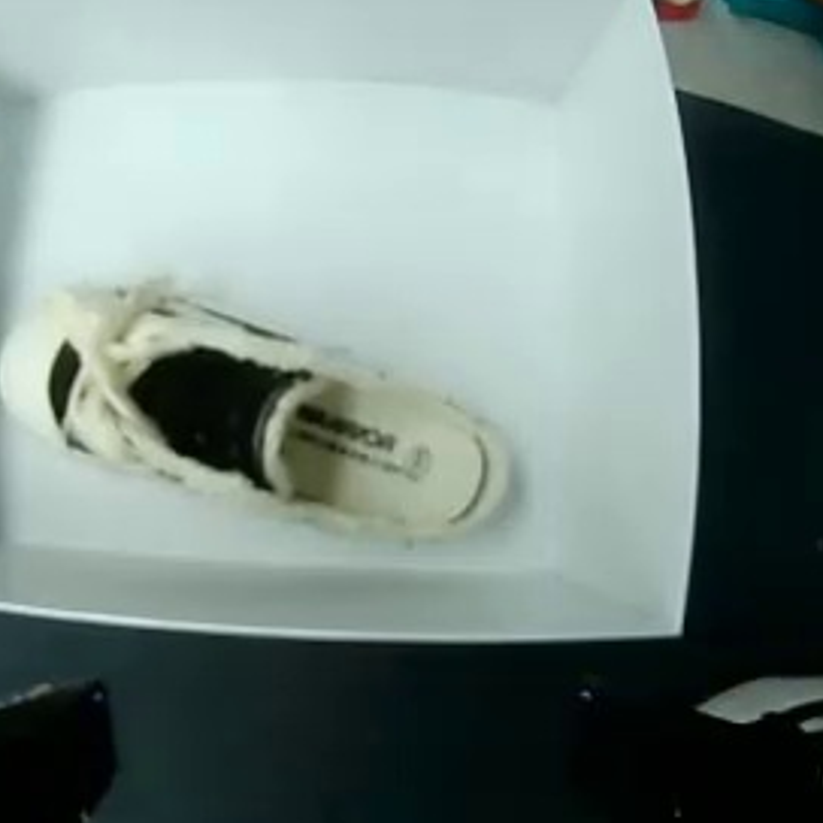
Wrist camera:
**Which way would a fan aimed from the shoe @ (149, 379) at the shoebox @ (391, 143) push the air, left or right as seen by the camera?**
Right

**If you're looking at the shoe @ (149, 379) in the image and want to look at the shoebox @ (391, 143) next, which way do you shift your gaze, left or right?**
Right

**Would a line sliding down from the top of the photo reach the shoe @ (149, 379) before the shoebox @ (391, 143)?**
No

